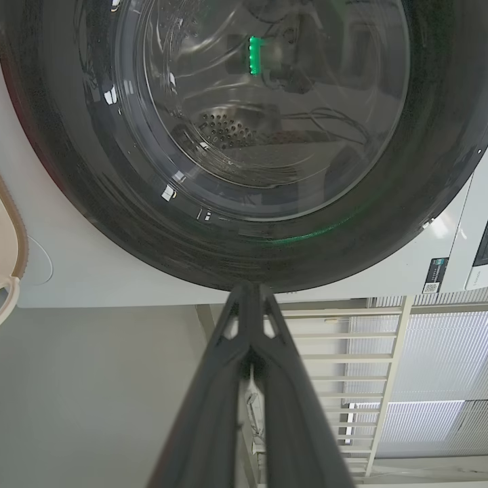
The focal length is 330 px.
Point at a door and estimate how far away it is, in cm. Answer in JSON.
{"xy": [51, 135], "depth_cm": 33.7}
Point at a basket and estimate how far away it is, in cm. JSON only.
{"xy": [0, 224], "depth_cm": 41.8}
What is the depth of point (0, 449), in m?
0.522
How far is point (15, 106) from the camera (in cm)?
32.3
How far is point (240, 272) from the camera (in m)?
0.434
